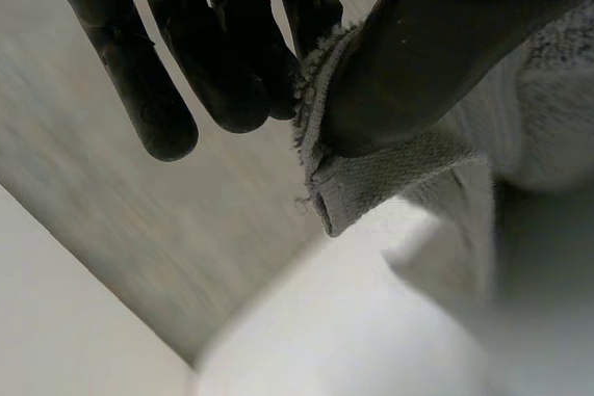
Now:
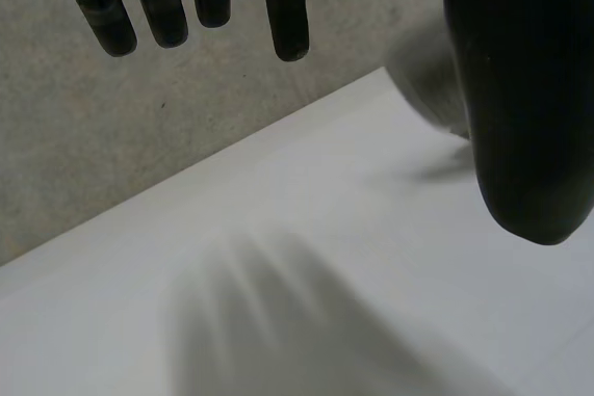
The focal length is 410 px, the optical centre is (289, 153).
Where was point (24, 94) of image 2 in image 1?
[204, 182]
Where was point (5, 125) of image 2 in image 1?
[196, 212]
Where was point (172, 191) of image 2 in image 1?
[353, 239]
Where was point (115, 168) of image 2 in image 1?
[291, 227]
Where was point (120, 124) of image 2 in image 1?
[286, 186]
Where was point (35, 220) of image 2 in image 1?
[237, 289]
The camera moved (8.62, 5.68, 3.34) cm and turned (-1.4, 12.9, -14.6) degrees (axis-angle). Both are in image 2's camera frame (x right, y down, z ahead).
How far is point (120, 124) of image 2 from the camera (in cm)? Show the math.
Match in image 1: (286, 186)
Lens distortion: small
With the camera's turn undone = (286, 186) rotated by (1.4, -12.9, 14.6) degrees = (186, 163)
Disparity in x = 186 - 120 = 66 px
Pixels from centre = 186 - 289 = -103 px
Depth = (focal length * move right - pixels from centre * move ahead) / disparity = (410 * 8.62 - (-103) * 3.34) / 66 = (3534.2 - (-344.02)) / 66 = 3878.22 / 66 = 58.8 cm
